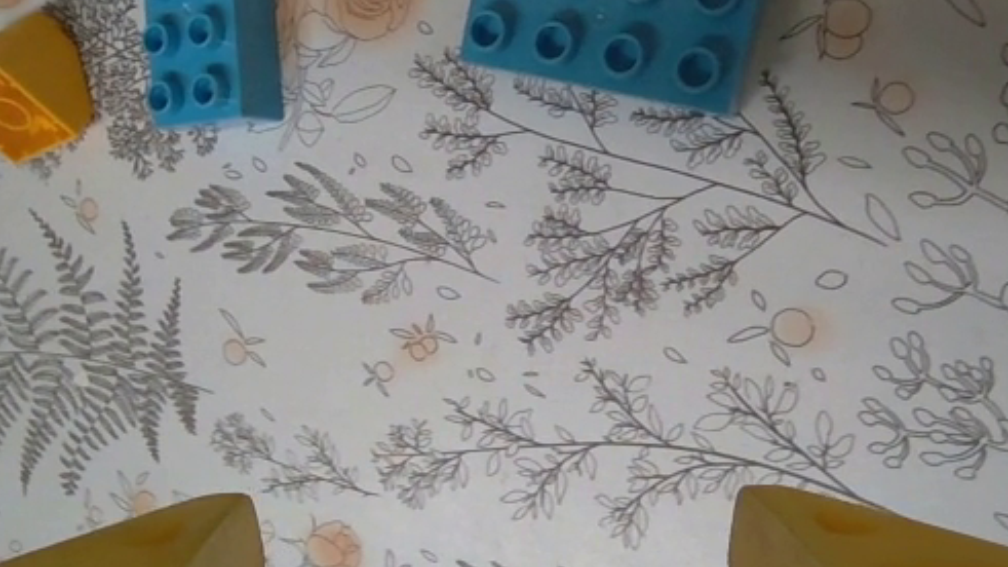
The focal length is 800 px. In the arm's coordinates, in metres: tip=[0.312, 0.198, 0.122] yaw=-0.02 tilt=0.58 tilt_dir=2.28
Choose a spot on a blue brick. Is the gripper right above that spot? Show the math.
Blue brick: at (614, 17)
Where the gripper would land: (674, 360)
Error right in the image ~ -0.008 m
Error up in the image ~ 0.078 m
Image right, in the arm's axes = (cos(yaw), sin(yaw)) = (cos(-0.02), sin(-0.02)) = (1.000, -0.020)
Image up, in the arm's axes = (-sin(yaw), cos(yaw)) = (0.020, 1.000)
Move = error right * image right + error up * image up = -0.008 * (1.000, -0.020) + 0.078 * (0.020, 1.000) = (-0.006, 0.078) m
Target = tip + move = (0.312, 0.198) + (-0.006, 0.078) = (0.306, 0.276) m
Distance to move = sqrt((-0.006)**2 + 0.078**2) = 0.078 m
Lined up (within 0.02 m)? 0.078 >= 0.02, so no
